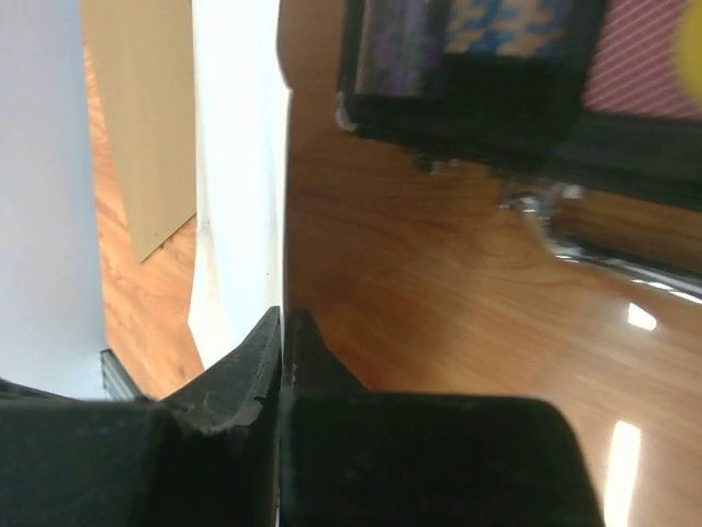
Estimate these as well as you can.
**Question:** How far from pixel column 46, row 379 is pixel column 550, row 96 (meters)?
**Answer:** 0.910

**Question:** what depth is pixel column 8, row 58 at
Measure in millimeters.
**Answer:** 637

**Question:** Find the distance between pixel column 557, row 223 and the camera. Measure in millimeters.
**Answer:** 193

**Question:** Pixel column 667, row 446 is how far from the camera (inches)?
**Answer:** 7.1

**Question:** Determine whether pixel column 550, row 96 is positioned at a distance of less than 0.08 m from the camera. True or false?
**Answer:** False

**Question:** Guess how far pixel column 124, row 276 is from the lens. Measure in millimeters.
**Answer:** 666

